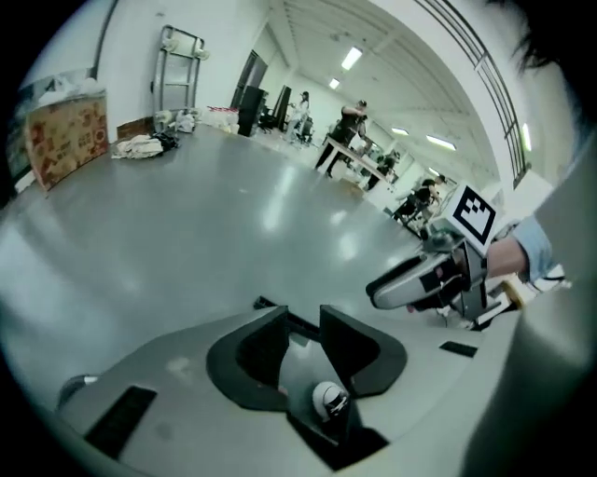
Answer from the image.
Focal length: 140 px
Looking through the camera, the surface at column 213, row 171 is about 81.2 centimetres away.
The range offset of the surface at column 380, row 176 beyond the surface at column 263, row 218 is 114.0 centimetres.
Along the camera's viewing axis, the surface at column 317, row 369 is 36.5 centimetres out.
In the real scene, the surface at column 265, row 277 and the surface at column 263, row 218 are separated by 34.1 centimetres, point to point.
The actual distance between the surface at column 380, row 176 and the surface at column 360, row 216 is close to 101.9 centimetres.
